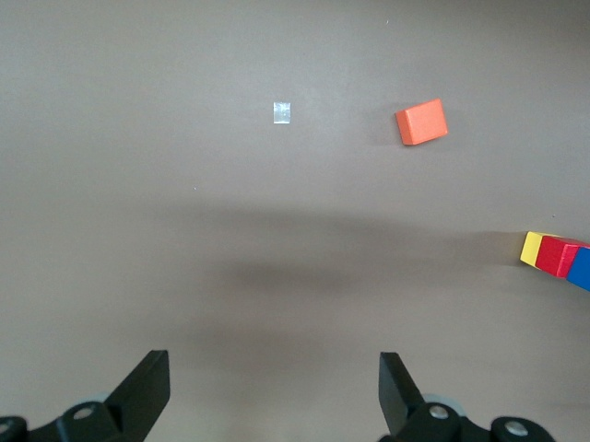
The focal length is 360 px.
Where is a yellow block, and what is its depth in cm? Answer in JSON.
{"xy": [531, 246], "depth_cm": 54.7}
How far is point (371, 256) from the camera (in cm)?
56.6
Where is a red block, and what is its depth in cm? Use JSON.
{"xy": [558, 250], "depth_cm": 48.6}
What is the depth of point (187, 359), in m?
0.60
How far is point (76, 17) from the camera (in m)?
0.48
